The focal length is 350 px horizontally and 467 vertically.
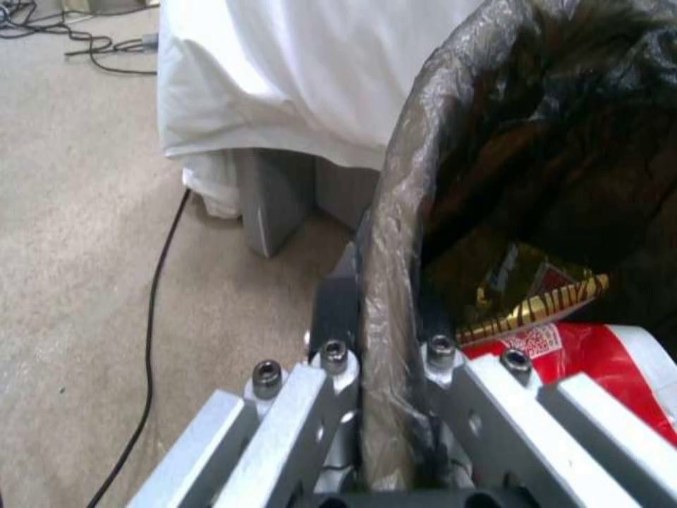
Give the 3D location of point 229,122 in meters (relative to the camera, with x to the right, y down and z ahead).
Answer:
(-0.095, -0.089, 0.304)

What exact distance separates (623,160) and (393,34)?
0.414ft

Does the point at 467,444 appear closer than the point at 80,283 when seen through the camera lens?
Yes

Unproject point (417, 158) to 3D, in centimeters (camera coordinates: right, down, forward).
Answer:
(2.6, -2.4, 11.4)

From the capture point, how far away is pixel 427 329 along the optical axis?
4.22 inches

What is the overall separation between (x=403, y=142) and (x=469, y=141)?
0.041 m

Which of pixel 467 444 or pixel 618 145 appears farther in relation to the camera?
pixel 618 145

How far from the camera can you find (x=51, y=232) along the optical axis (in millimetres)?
555

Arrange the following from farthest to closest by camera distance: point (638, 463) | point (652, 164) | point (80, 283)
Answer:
point (80, 283)
point (652, 164)
point (638, 463)

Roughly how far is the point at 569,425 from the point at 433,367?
0.109ft

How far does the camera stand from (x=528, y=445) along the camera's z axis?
0.068 metres

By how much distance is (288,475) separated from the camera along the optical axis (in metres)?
0.072

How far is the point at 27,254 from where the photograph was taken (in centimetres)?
52.4

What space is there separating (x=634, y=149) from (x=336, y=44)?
0.547 ft

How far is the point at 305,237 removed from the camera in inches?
21.12

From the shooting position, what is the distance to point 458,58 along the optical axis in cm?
12.5

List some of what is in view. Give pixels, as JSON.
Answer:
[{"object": "yellow snack wrapper", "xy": [537, 300]}]

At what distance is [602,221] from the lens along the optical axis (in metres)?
0.174
